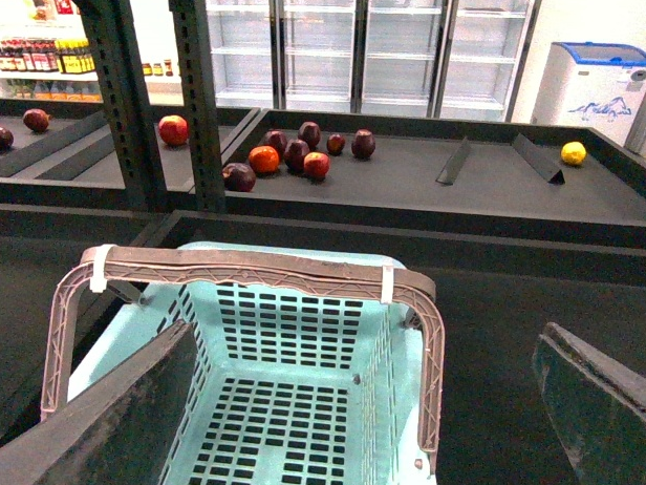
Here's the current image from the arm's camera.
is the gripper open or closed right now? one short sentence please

the gripper is open.

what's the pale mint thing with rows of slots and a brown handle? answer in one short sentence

it's a shopping basket.

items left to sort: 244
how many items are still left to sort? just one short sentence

there are 244 items left to sort.

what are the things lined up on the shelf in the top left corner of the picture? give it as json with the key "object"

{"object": "bottles"}

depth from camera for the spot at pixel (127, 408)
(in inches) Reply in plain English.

About 2.9 in from the camera.

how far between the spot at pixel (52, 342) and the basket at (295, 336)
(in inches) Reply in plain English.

About 12.4 in apart.

